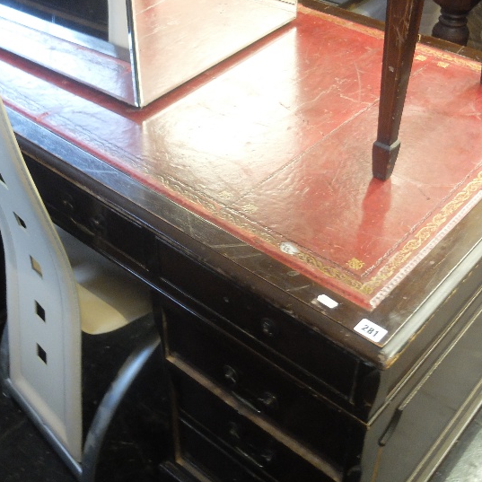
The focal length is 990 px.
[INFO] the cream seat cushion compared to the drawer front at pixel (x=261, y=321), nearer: The drawer front
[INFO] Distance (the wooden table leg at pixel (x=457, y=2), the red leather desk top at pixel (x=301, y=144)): 3.3 feet
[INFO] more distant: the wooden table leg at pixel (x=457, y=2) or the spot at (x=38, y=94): The wooden table leg at pixel (x=457, y=2)
